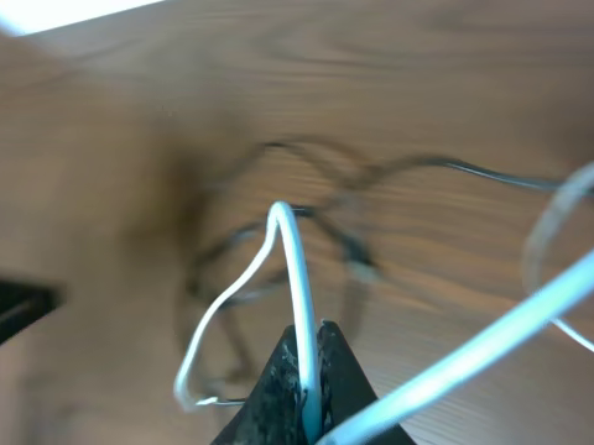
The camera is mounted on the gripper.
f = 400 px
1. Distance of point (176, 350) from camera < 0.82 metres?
Yes
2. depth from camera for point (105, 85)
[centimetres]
About 59.4 centimetres from the camera.
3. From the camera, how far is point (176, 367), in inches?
14.9 inches, roughly.
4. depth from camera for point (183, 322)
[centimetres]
The depth is 39.0 centimetres.
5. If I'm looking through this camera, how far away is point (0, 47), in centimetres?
Around 85.6 centimetres.
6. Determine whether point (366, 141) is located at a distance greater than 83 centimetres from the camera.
No
